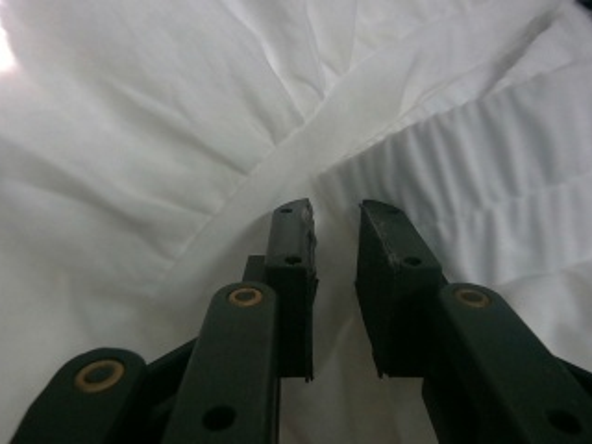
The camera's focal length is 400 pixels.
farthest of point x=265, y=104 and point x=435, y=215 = point x=265, y=104
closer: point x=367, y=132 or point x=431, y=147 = point x=431, y=147
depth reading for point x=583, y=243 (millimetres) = 142
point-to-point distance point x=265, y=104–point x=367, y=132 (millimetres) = 46
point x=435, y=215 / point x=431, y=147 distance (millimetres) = 20
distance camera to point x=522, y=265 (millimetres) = 131
